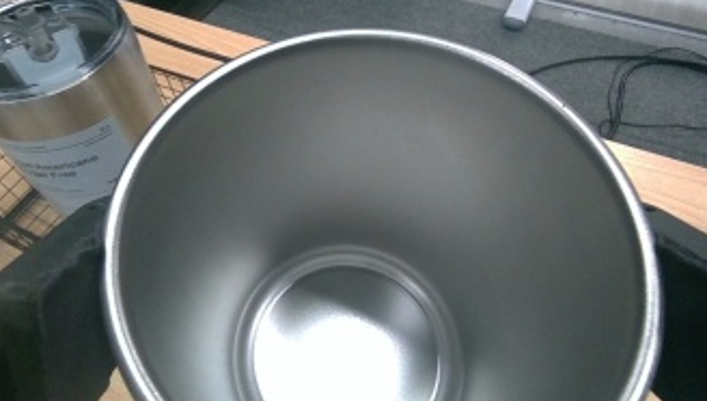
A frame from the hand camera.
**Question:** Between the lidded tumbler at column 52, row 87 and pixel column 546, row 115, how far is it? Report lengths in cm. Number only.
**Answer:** 20.3

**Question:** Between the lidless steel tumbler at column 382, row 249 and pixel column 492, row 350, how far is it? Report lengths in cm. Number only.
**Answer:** 3.5

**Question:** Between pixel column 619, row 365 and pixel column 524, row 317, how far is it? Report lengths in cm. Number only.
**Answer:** 2.3

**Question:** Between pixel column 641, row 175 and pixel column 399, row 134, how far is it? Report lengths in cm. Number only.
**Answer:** 34.9

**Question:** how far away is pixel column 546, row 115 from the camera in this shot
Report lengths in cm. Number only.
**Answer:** 8.6

